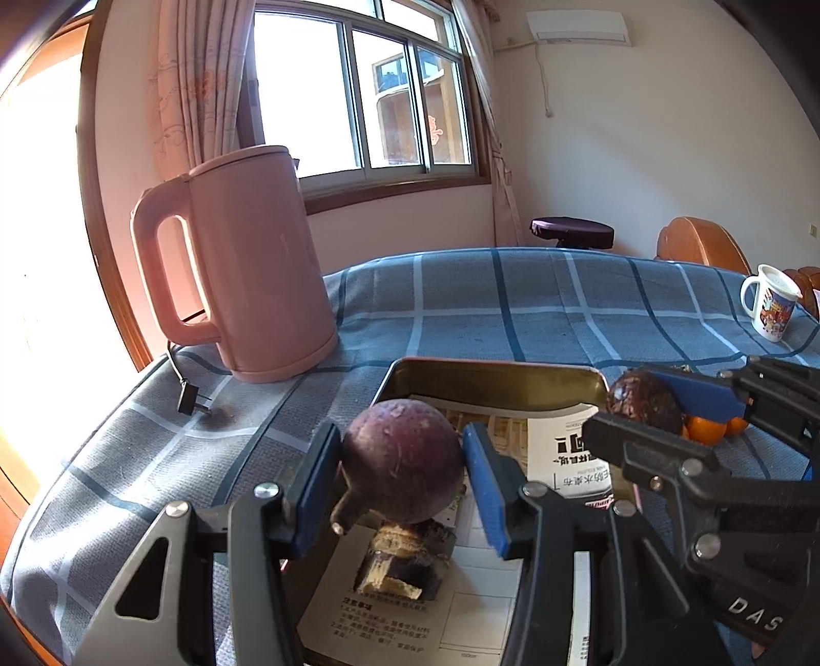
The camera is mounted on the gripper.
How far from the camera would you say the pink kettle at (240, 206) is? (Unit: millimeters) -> 231 millimeters
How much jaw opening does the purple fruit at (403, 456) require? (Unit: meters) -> 0.045 meters
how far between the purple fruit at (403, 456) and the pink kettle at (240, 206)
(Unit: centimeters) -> 25.2 centimeters
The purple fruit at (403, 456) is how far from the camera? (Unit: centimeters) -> 10.2 centimeters
